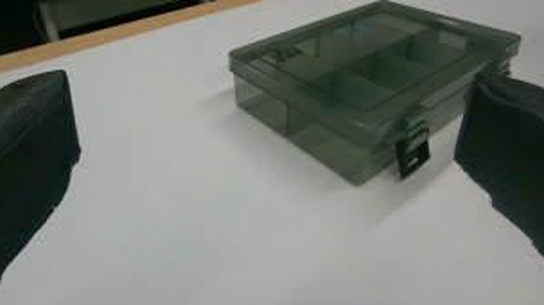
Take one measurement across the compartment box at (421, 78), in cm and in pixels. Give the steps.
True size ≈ 20.4 cm
Endpoints: (271, 128), (517, 47)
Apparent size = √((517 - 271)² + (128 - 47)²) = 259 px
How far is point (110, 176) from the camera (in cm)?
25.2
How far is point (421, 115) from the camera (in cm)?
23.2
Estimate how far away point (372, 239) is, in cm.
20.4
